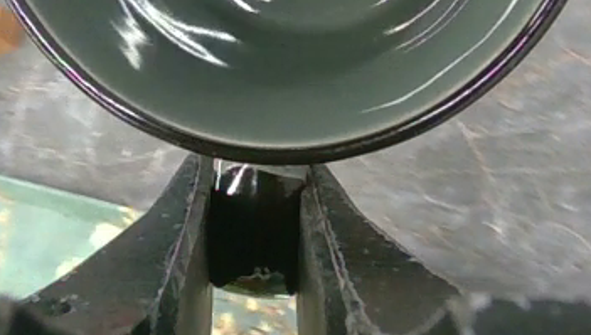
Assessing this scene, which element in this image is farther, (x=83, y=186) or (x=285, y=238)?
(x=83, y=186)

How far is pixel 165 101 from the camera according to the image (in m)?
0.11

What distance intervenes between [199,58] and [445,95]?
0.146 feet

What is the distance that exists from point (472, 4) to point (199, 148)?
4.9 centimetres

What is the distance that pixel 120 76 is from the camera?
0.367ft

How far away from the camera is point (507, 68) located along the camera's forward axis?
105 millimetres

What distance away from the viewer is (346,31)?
13.2 cm

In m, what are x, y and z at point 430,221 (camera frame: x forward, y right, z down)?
(0.327, 0.059, 0.023)

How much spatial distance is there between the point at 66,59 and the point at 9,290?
357 millimetres

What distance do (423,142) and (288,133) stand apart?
0.776ft

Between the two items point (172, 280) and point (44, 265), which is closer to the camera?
point (172, 280)

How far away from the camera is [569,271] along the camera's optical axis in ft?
0.96

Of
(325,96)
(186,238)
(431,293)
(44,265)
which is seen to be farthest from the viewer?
(44,265)

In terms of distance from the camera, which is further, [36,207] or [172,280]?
[36,207]

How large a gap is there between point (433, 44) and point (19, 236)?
1.237ft

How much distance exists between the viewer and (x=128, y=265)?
8.9 centimetres

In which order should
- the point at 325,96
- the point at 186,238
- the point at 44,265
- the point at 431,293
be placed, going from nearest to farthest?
the point at 431,293 → the point at 186,238 → the point at 325,96 → the point at 44,265

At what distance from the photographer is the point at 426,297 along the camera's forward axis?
0.266ft

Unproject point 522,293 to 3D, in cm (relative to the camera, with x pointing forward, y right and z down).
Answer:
(30.0, 9.0, 4.9)

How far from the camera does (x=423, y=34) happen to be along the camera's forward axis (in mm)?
122

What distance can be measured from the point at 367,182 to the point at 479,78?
24.2 centimetres

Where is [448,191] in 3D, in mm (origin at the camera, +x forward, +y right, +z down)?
(327, 67, 10)

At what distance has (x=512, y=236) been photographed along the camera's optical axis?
1.011 feet
